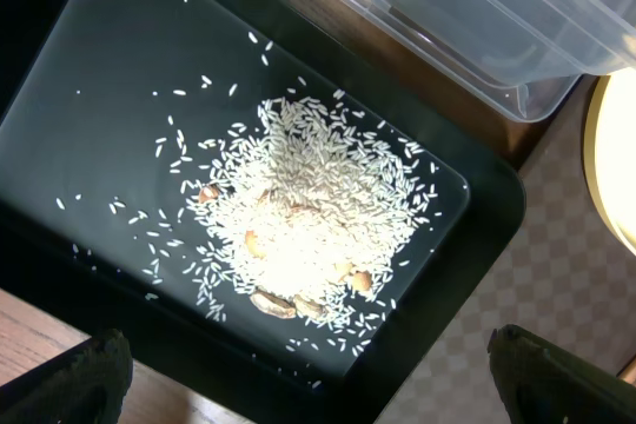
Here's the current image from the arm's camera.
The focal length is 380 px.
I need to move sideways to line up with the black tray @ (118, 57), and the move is 10.1 centimeters left.
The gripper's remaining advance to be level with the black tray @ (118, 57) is 14.8 centimeters.
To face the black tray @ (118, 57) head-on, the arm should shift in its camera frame up.
